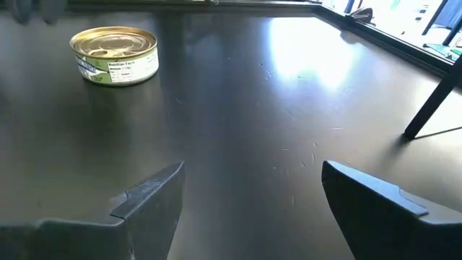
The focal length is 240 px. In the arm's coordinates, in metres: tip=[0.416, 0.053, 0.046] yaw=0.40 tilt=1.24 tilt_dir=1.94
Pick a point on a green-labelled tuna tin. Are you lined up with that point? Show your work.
Green-labelled tuna tin: at (114, 50)
Where the gripper would land if it went straight down: (243, 231)
Gap right in the picture ≈ -0.144 m
Gap up in the picture ≈ 0.185 m
Picture right, in the arm's axes = (cos(yaw), sin(yaw)) = (cos(0.40), sin(0.40)) = (0.921, 0.389)
Picture up, in the arm's axes = (-sin(yaw), cos(yaw)) = (-0.389, 0.921)
Move = gap right × picture right + gap up × picture up = -0.144 × (0.921, 0.389) + 0.185 × (-0.389, 0.921) = (-0.205, 0.114) m
New position = tip + move = (0.416, 0.053) + (-0.205, 0.114) = (0.211, 0.167) m
Length of the move = √((-0.205)² + 0.114²) = 0.235 m
Lined up (within 0.02 m)? 0.235 ≥ 0.02, so no
